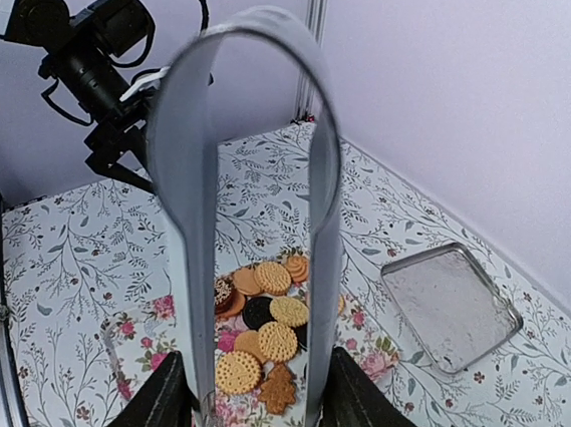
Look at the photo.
How far ahead, along the approach direction, is the brown cookie seen at (277, 396) from the gripper fingers in mm? Digits only.

121

I need to line up with the brown cookie seen at (277, 396). How far sideways in mm? Digits only. Positive means right.

26

I need to center on the flowered tray seen at (139, 336). Shift left or right?

left

Please estimate how far the flowered tray seen at (139, 336) lies ahead of the gripper tips along its pointing axis. (in mm) Digits only.

190

Vertical misalignment, gripper frame, to the brown cookie seen at (277, 396): how much and which way in mm? Digits only. Use signs: + is down.

230

